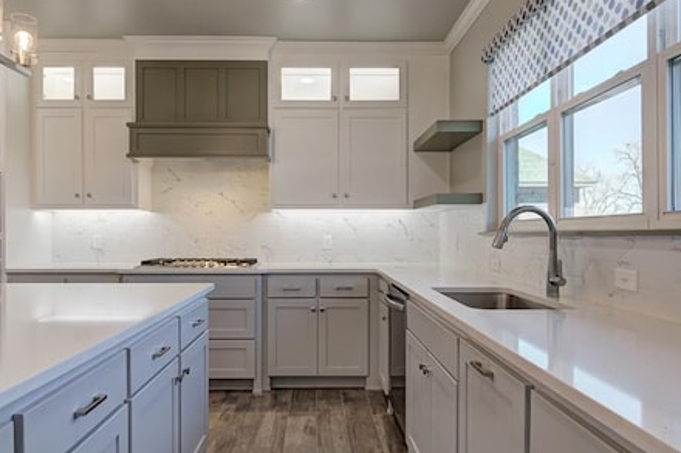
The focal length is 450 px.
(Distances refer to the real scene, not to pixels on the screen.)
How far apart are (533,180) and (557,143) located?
0.39 metres

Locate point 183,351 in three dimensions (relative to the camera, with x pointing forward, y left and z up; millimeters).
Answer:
(1870, 663, -527)

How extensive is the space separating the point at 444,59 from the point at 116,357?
3.42 metres

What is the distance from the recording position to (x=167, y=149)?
3502 millimetres

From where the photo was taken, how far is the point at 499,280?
8.43ft

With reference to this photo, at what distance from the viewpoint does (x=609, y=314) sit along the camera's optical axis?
4.88 ft

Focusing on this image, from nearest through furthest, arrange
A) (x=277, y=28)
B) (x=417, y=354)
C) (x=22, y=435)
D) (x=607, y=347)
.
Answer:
(x=22, y=435)
(x=607, y=347)
(x=417, y=354)
(x=277, y=28)

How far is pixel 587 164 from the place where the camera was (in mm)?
1972

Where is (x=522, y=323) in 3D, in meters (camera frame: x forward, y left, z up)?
(1.33, -0.52, -0.28)

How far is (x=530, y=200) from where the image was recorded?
8.37 ft

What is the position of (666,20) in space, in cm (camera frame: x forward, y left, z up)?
(146, -100, 63)

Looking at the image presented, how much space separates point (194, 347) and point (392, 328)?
1213 millimetres

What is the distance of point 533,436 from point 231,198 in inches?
132

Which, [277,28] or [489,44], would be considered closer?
[489,44]

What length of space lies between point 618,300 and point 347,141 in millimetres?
2500

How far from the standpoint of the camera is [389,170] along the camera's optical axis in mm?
3746

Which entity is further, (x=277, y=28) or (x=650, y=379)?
(x=277, y=28)

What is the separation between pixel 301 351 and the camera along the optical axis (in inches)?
135

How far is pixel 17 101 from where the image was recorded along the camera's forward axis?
3.45 metres

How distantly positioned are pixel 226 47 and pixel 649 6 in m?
2.99

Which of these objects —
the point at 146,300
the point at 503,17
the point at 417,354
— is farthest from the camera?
the point at 503,17

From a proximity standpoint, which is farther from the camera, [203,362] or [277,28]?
[277,28]

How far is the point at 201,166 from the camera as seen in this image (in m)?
3.94
